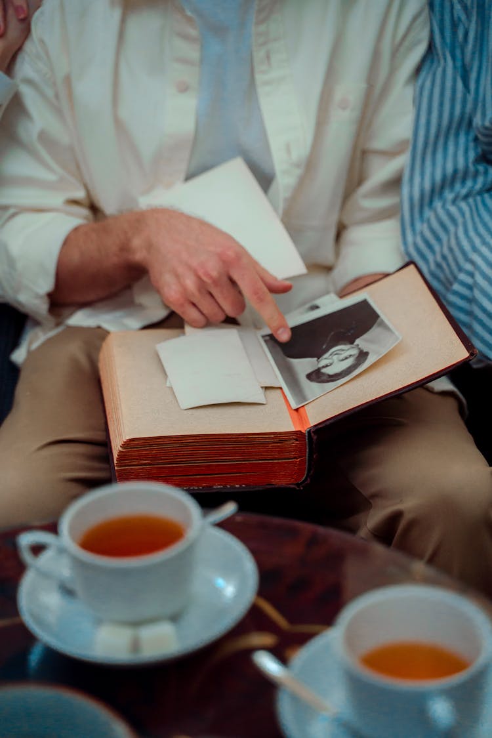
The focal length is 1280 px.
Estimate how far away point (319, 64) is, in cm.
138.6
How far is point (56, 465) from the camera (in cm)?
121.3
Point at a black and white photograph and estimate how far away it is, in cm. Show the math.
Pixel: (329, 347)
Edges: (277, 375), (385, 317)
Span in pixels = √((385 − 277)² + (375 − 317)²) = 123 px
Real span ≈ 11.5 cm
Distance from the camera = focal length × real span ÷ span in pixels = 1280 × 11.5 ÷ 123 = 119.7 cm
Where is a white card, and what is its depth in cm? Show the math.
Pixel: (236, 213)
Edges: (183, 182), (306, 266)
Span in pixels = √((306 − 183)² + (266 − 182)²) = 149 px
Real span ≈ 16.0 cm
Distance from the camera = focal length × real span ÷ span in pixels = 1280 × 16.0 ÷ 149 = 137.4 cm
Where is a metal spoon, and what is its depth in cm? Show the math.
Pixel: (290, 682)
Edges: (253, 653), (337, 715)
Span in pixels = √((337 − 253)² + (715 − 653)²) = 104 px
Real span ≈ 6.4 cm
Distance from the camera = focal length × real span ÷ span in pixels = 1280 × 6.4 ÷ 104 = 78.8 cm
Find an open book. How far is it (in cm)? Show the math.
Pixel: (271, 422)
Edges: (111, 446), (466, 336)
Span in pixels = √((466 − 111)² + (446 − 336)²) = 372 px
Real span ≈ 32.7 cm
Distance from the camera = focal length × real span ÷ span in pixels = 1280 × 32.7 ÷ 372 = 112.5 cm
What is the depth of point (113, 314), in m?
1.444
